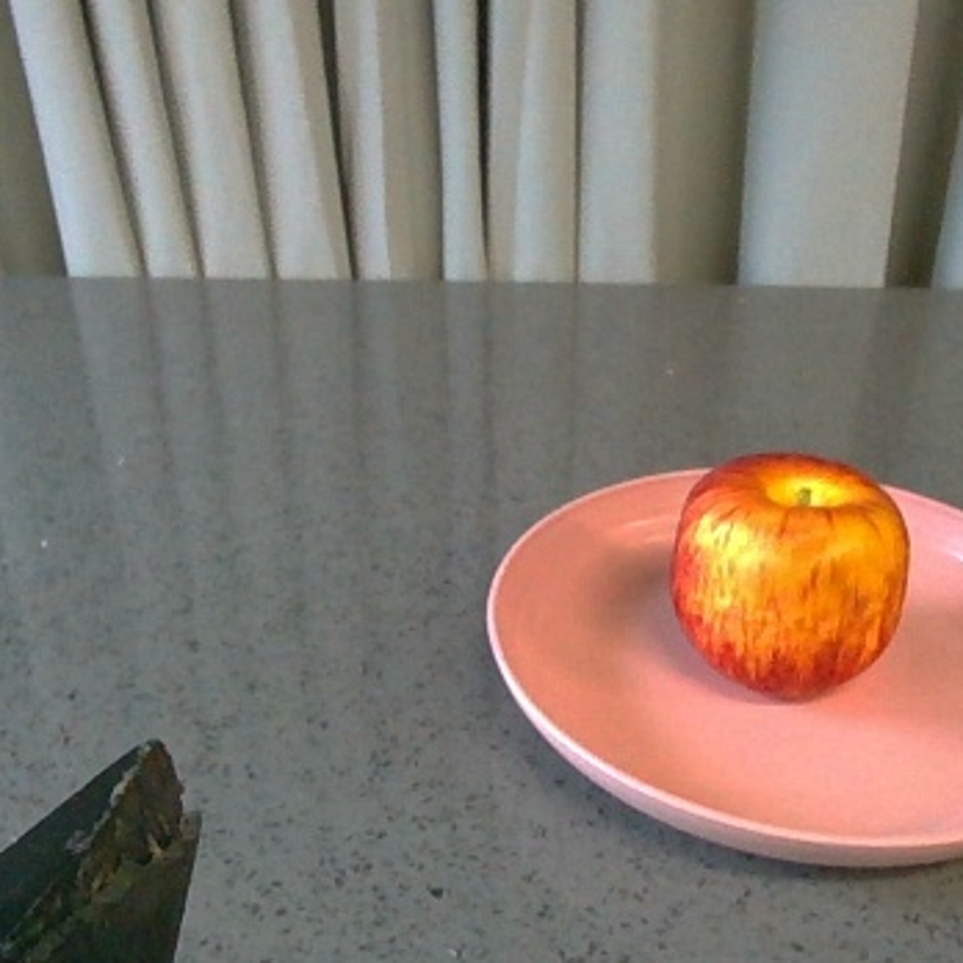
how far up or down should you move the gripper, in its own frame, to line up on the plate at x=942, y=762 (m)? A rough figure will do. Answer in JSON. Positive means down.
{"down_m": 0.15}
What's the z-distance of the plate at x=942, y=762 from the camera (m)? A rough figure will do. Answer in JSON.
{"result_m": 0.32}
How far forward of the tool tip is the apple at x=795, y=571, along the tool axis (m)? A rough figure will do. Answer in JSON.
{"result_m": 0.18}
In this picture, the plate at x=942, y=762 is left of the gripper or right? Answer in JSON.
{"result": "right"}
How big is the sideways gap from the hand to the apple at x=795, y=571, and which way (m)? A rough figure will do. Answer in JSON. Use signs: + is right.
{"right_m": 0.07}
